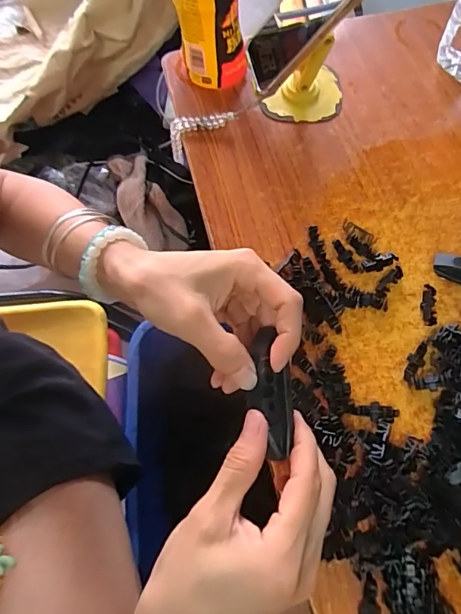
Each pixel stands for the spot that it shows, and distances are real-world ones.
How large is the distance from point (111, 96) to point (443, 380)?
831 mm

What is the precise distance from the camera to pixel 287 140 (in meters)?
0.42

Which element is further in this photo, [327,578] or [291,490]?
[327,578]

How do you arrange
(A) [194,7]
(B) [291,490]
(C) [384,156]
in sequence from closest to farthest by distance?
1. (B) [291,490]
2. (A) [194,7]
3. (C) [384,156]

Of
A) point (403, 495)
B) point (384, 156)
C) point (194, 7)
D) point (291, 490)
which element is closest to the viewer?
point (291, 490)

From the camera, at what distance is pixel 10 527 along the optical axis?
366 mm

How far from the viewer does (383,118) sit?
42.1 centimetres

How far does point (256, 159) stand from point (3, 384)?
30.1cm

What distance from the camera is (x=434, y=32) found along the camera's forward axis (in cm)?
45.1

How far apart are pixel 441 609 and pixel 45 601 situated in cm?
25.5

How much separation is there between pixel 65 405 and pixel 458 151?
45.7 centimetres

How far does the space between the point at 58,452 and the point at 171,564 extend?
209 millimetres

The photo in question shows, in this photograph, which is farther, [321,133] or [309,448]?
[321,133]

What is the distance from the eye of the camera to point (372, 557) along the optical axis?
1.014ft

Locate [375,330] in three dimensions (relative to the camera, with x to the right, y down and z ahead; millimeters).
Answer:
(123, 16, 353)

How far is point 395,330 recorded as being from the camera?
35.3 cm

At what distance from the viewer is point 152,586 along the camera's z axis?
242 millimetres

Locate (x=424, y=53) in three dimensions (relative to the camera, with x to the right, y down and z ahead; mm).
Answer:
(233, -307, 446)

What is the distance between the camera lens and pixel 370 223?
15.05 inches

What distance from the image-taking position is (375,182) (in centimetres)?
39.5

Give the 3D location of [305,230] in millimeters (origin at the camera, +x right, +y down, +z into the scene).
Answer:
(71, -74, 387)

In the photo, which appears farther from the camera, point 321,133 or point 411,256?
point 321,133

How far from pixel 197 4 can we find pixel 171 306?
0.940 feet
